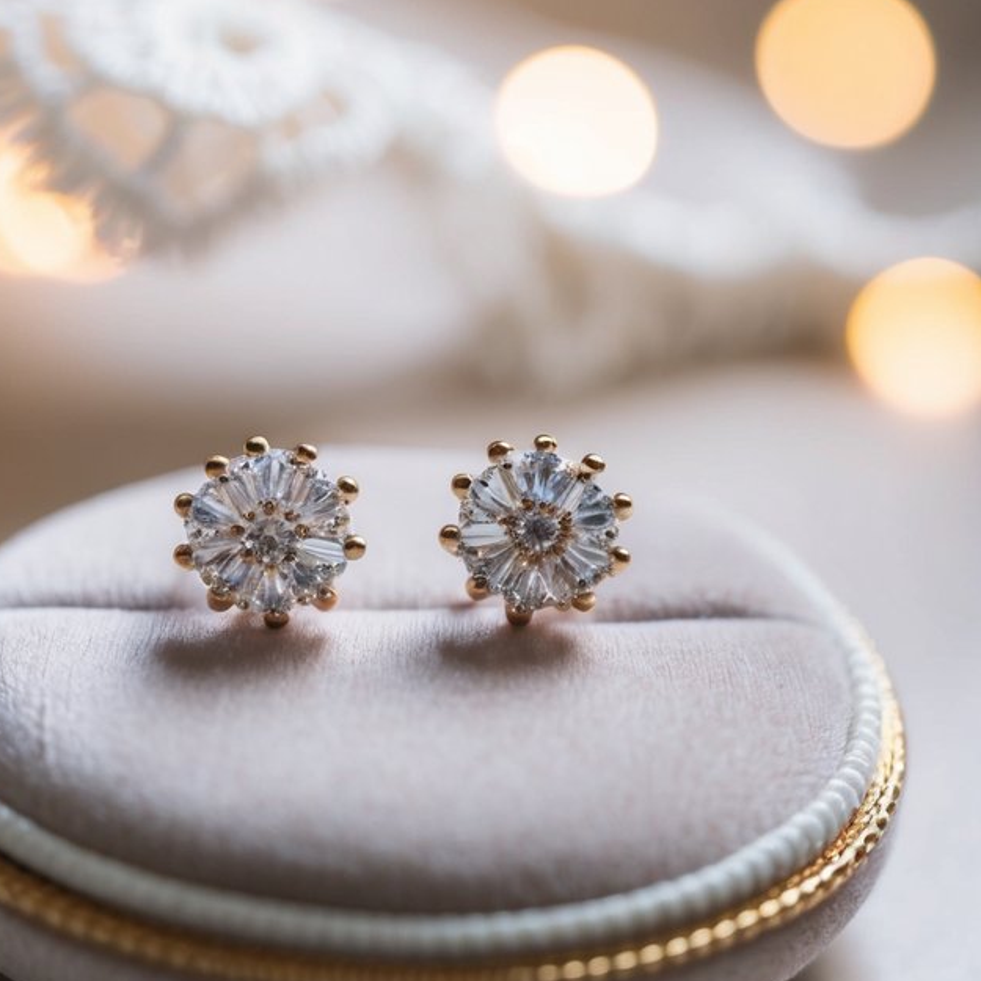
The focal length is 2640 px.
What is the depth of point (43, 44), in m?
0.177
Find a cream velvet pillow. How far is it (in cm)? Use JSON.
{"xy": [390, 791], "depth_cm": 12.9}
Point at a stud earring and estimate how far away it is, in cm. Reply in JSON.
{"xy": [267, 532], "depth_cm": 14.0}
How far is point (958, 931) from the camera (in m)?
0.145
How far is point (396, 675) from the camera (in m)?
0.136
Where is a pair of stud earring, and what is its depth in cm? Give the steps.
Position in the image: (311, 536)
Edge pixels: (185, 532), (628, 517)
Apparent size = √((628 - 185)² + (532 - 517)²) = 443 px
Physical size ≈ 2.4 cm
Distance from the camera = focal length × physical size / apparent size = 2640 × 2.4 / 443 = 14.3 cm
